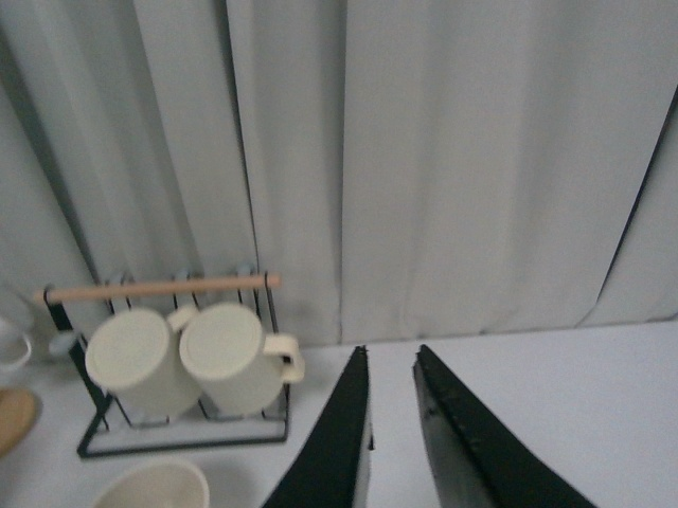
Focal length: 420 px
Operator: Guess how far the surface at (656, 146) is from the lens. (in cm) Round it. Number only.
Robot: 43
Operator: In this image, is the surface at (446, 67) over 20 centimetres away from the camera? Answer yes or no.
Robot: Yes.
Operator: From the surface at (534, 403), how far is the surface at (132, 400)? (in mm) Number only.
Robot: 436
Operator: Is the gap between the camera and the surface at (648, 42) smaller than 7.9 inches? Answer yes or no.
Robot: No.
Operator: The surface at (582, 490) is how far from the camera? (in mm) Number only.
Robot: 405
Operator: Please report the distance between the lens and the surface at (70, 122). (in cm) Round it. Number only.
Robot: 40
